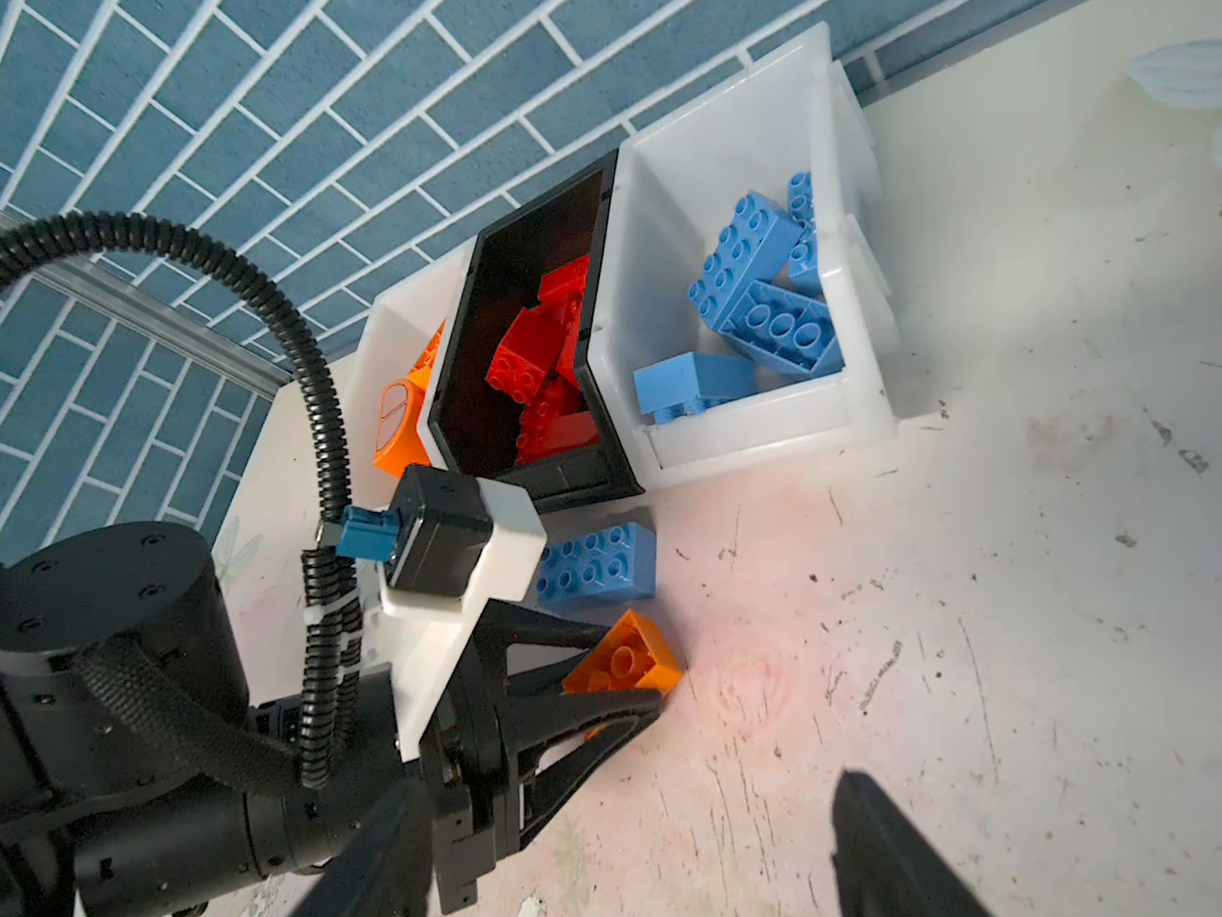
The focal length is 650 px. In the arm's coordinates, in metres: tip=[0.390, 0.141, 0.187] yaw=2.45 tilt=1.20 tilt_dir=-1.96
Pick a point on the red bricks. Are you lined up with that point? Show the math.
Red bricks: at (529, 363)
Where the gripper would land if lowered vertically: (954, 882)
Error right in the image: about -0.154 m
Error up in the image: about 0.244 m
Image right, in the arm's axes = (cos(yaw), sin(yaw)) = (cos(2.45), sin(2.45)) = (-0.770, 0.638)
Image up, in the arm's axes = (-sin(yaw), cos(yaw)) = (-0.638, -0.770)
Move = error right * image right + error up * image up = -0.154 * (-0.770, 0.638) + 0.244 * (-0.638, -0.770) = (-0.037, -0.286) m
New position = tip + move = (0.390, 0.141) + (-0.037, -0.286) = (0.353, -0.145) m
Length of the move = sqrt((-0.037)^2 + (-0.286)^2) = 0.288 m
Lined up (within 0.02 m)? 0.288 >= 0.02, so no
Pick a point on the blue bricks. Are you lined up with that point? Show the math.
Blue bricks: at (765, 293)
Where the gripper would land if lowered vertically: (954, 882)
Error right in the image: about -0.017 m
Error up in the image: about 0.239 m
Image right, in the arm's axes = (cos(yaw), sin(yaw)) = (cos(2.45), sin(2.45)) = (-0.770, 0.638)
Image up, in the arm's axes = (-sin(yaw), cos(yaw)) = (-0.638, -0.770)
Move = error right * image right + error up * image up = -0.017 * (-0.770, 0.638) + 0.239 * (-0.638, -0.770) = (-0.139, -0.195) m
New position = tip + move = (0.390, 0.141) + (-0.139, -0.195) = (0.251, -0.054) m
Length of the move = sqrt((-0.139)^2 + (-0.195)^2) = 0.239 m
Lined up (within 0.02 m)? 0.239 >= 0.02, so no
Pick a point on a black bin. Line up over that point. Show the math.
Black bin: at (581, 472)
Where the gripper would land if lowered vertically: (954, 882)
Error right in the image: about -0.126 m
Error up in the image: about 0.171 m
Image right, in the arm's axes = (cos(yaw), sin(yaw)) = (cos(2.45), sin(2.45)) = (-0.770, 0.638)
Image up, in the arm's axes = (-sin(yaw), cos(yaw)) = (-0.638, -0.770)
Move = error right * image right + error up * image up = -0.126 * (-0.770, 0.638) + 0.171 * (-0.638, -0.770) = (-0.012, -0.212) m
New position = tip + move = (0.390, 0.141) + (-0.012, -0.212) = (0.378, -0.071) m
Length of the move = sqrt((-0.012)^2 + (-0.212)^2) = 0.212 m
Already lined up (within 0.02 m)? 0.212 >= 0.02, so no
